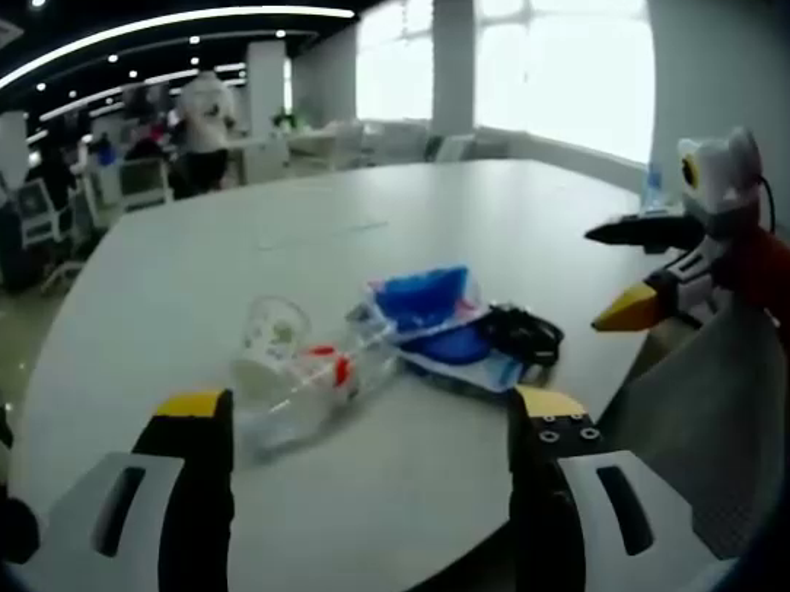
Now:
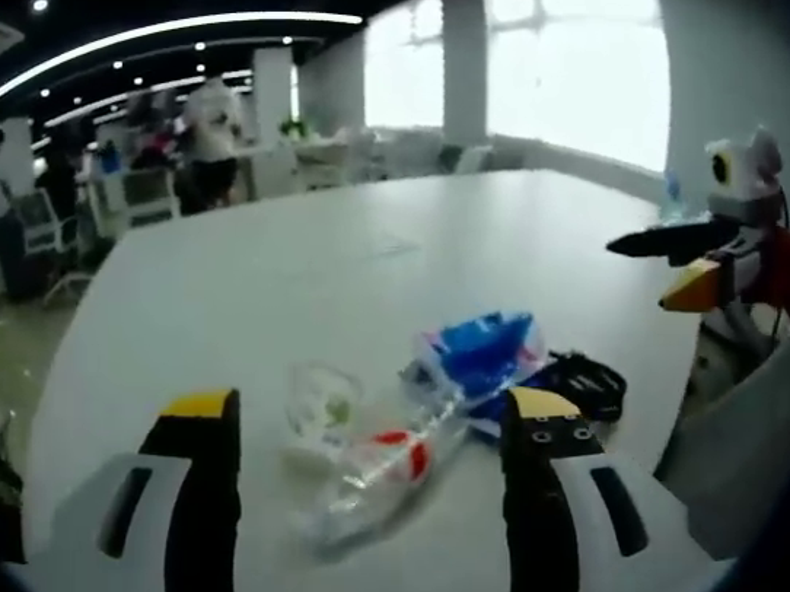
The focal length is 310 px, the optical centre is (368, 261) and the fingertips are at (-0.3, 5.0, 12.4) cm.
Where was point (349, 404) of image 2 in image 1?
[293, 330]
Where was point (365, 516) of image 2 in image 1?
[299, 424]
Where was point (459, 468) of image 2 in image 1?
[392, 394]
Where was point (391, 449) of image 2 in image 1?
[320, 361]
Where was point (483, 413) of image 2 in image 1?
[415, 348]
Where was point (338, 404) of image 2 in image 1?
[284, 328]
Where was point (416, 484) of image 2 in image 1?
[341, 396]
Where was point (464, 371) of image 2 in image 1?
[398, 310]
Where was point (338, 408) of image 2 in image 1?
[283, 330]
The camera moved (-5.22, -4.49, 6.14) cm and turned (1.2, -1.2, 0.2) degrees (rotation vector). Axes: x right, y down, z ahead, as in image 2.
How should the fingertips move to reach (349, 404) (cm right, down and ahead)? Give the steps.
Same point in image 1: (293, 330)
Lens distortion: too large to triangulate
Depth by eye ≈ 23.9 cm
Right of the camera ≈ -1.6 cm
Down from the camera ≈ 11.9 cm
From the fingertips = (right, down, depth) - fingertips = (-1.6, 11.9, 23.9) - (-0.3, 5.0, 12.4) = (-1.3, 6.9, 11.5) cm
Is that point where the fingertips would close? no
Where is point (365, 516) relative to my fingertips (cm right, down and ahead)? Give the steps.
Same point in image 1: (299, 424)
Lens distortion: too large to triangulate
Depth by eye ≈ 17.9 cm
Right of the camera ≈ -0.2 cm
Down from the camera ≈ 19.7 cm
From the fingertips = (right, down, depth) - fingertips = (-0.2, 19.7, 17.9) - (-0.3, 5.0, 12.4) = (0.1, 14.7, 5.5) cm
Is that point where the fingertips would close? no
